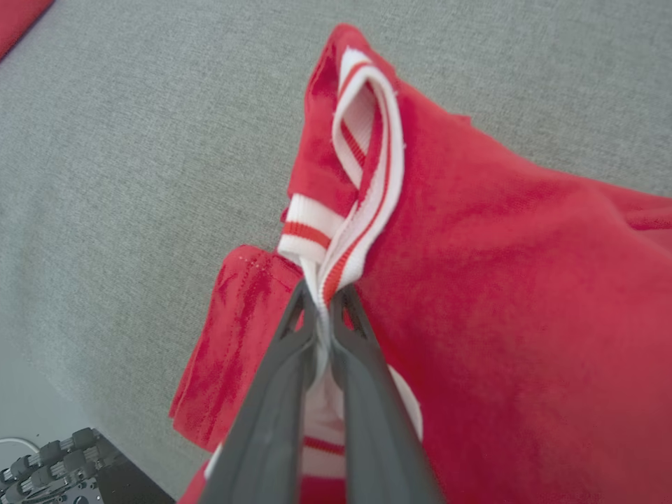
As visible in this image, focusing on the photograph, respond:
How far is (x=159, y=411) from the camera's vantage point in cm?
16.5

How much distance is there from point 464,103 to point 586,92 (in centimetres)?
4.7

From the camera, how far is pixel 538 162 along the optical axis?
0.442 ft

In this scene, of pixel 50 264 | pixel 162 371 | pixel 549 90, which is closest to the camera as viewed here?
pixel 549 90

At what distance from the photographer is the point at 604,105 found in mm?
134

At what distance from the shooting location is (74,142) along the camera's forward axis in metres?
0.22

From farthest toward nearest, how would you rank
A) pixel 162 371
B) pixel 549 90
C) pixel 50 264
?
pixel 50 264 > pixel 162 371 > pixel 549 90

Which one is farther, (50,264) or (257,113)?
(50,264)

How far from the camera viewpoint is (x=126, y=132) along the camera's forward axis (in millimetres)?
207

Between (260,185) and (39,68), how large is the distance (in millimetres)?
235

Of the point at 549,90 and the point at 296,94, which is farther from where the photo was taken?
the point at 296,94

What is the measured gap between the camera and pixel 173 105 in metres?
0.20

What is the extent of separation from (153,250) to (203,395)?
8.4cm

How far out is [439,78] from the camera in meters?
0.16

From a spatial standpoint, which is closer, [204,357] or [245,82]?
[204,357]

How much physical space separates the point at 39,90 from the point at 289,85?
0.690 feet

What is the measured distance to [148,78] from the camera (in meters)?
0.21

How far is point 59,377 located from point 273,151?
0.586ft

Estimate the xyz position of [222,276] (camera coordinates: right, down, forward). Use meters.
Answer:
(-0.051, 0.011, 0.152)

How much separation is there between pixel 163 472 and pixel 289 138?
0.18 meters

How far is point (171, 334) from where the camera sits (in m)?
0.17

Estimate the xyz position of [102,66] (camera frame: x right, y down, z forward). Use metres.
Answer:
(-0.155, -0.124, 0.231)

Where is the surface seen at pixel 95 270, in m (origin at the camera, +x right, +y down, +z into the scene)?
(-0.140, 0.011, 0.196)
